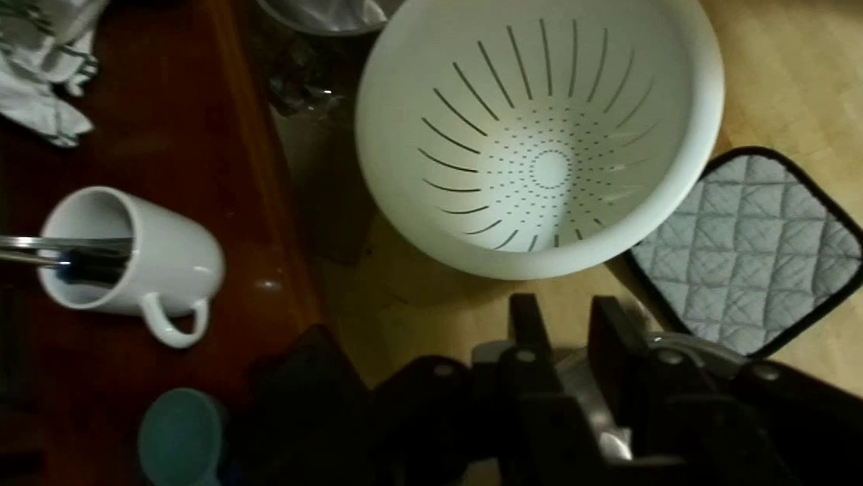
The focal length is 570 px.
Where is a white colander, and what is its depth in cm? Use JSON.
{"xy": [540, 100], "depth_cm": 55.0}
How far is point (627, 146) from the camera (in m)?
0.513
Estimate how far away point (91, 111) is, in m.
0.524
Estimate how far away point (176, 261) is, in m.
0.397
